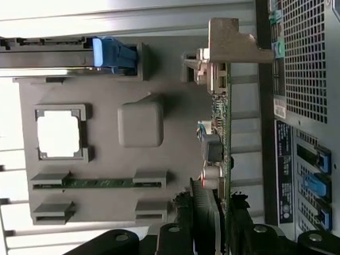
I need to know which of the point at (x=194, y=161) and the point at (x=137, y=117) is farther from the camera. -> The point at (x=194, y=161).
how far the point at (x=194, y=161) from the point at (x=171, y=207) -> 60 millimeters.
Estimate the camera's range to the point at (x=88, y=14). -> 340 millimeters.
Of the two, the point at (x=251, y=20) and the point at (x=39, y=237), which is closest to the camera? -> The point at (x=251, y=20).
Find the distance between the point at (x=171, y=207) and the camera. -> 362 millimeters.
What is the distance between the camera and the point at (x=24, y=85)? -> 350 millimeters.
Based on this photo, what's the distance between the point at (x=88, y=14) and the point at (x=39, y=237)? -> 265 millimeters.
